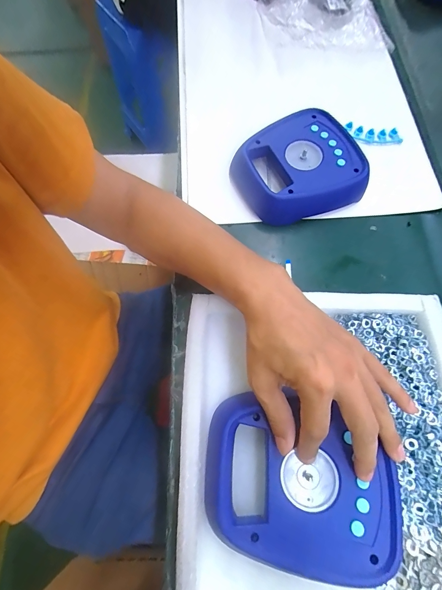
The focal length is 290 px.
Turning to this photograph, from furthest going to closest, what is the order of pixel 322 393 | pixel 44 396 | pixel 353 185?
1. pixel 353 185
2. pixel 44 396
3. pixel 322 393

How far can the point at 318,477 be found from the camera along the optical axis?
0.888 feet

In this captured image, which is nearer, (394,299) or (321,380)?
(321,380)

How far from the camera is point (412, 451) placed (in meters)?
0.29

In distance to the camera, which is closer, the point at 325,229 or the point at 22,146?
the point at 22,146

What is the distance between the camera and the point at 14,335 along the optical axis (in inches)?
11.87

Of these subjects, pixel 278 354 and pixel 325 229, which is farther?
pixel 325 229

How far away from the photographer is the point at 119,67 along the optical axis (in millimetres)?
1076

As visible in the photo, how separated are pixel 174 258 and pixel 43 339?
0.592ft

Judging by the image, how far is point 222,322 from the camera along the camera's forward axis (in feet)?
1.16

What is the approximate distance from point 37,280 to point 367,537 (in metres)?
0.40

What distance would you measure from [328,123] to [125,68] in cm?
97.8

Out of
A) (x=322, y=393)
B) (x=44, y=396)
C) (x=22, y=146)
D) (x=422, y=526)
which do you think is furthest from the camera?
(x=44, y=396)

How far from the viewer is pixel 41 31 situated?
1.43m

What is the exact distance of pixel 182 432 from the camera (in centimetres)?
29.8

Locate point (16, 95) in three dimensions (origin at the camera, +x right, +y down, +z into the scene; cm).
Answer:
(-17.2, -16.7, 24.3)

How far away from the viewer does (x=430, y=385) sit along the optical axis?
0.31 m

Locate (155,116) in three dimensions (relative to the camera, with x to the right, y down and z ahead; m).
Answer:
(-0.235, -0.643, 1.045)

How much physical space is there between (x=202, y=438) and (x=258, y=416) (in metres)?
0.06

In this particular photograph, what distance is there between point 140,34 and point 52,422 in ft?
3.54

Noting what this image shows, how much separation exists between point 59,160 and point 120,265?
622 mm

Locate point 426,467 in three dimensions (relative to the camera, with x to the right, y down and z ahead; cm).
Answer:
(20.6, 17.2, 29.1)

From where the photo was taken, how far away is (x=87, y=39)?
4.637 ft
